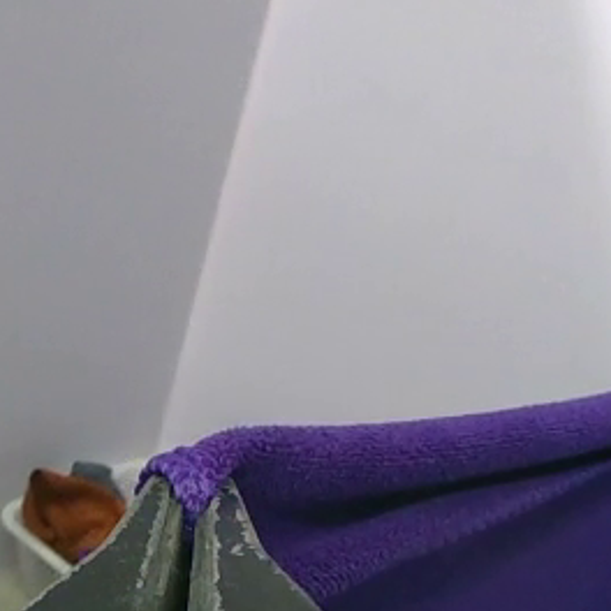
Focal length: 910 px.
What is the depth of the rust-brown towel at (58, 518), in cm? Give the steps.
True span ≈ 7.9 cm
Opposite edges: (42, 539), (89, 481)
Apparent span = √((89 − 42)² + (539 − 481)²) = 75 px
Distance = focal length × true span / apparent span = 910 × 7.9 / 75 = 95.9 cm
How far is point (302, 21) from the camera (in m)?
0.969
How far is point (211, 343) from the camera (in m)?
1.110
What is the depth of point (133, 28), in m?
0.850
